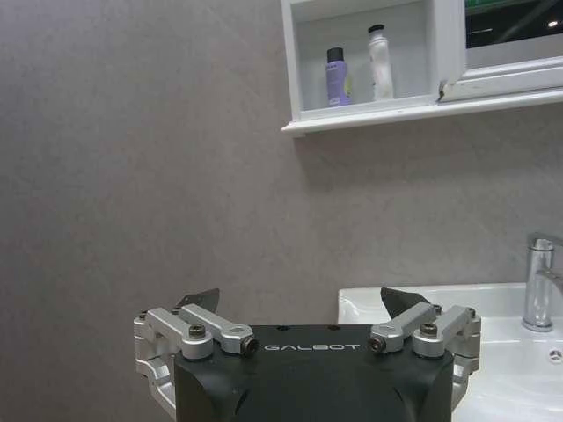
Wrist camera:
Question: Checking: how far is the white bottle seen at (381, 62) from the dark cap seen at (335, 55)? Answer in millimeters. Answer in JSON.
Answer: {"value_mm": 93}

Question: The white bottle seen at (381, 62) is how far from the camera? Answer in millimeters. Answer in JSON.
Answer: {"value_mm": 664}

Question: Which is farther away in this picture, the dark cap seen at (335, 55) or the surface at (251, 235)? Answer in JSON.
Answer: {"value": "surface at (251, 235)"}

Question: In this photo, does the surface at (391, 189) lie less than 430 millimetres from the point the shot was taken from? Answer in JSON.
Answer: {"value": false}

Question: What distance is the surface at (358, 243) from the camera at? Answer in millimeters. Answer in JSON.
Answer: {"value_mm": 799}

Question: Depth reading at the surface at (177, 238)? Answer in millimeters. Answer in JSON.
Answer: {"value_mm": 886}

